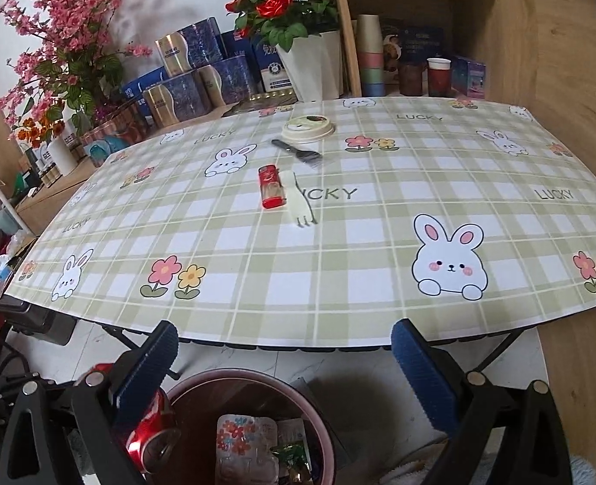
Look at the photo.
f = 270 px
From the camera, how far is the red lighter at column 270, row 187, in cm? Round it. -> 31 centimeters
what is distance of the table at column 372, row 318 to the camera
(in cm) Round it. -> 18 centimeters
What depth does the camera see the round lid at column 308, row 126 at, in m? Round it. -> 0.40 meters
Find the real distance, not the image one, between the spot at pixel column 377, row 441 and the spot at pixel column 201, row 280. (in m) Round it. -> 0.55 meters
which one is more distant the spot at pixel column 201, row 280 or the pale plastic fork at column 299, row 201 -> The pale plastic fork at column 299, row 201
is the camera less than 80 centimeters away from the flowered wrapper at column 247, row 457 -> Yes
